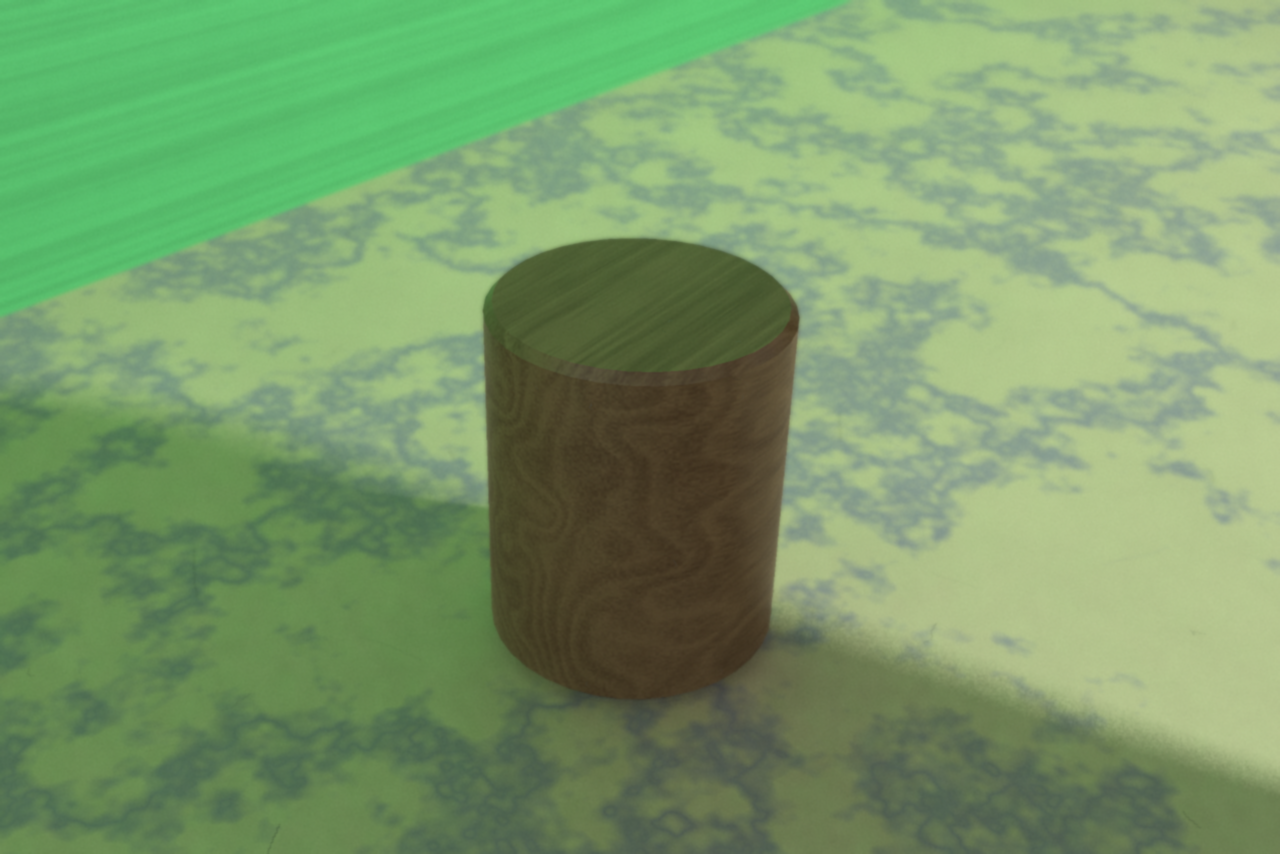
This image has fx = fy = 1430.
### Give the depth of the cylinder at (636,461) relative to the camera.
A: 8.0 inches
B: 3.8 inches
A

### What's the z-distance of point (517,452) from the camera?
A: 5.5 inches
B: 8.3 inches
B

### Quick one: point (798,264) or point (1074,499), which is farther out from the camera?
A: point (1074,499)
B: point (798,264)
B

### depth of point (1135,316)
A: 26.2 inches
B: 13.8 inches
B

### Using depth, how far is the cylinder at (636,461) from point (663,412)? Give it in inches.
0.3 inches

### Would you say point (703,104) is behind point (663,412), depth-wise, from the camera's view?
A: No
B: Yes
B

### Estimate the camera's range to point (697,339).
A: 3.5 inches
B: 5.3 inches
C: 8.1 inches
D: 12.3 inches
C

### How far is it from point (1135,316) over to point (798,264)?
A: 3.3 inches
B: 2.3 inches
A

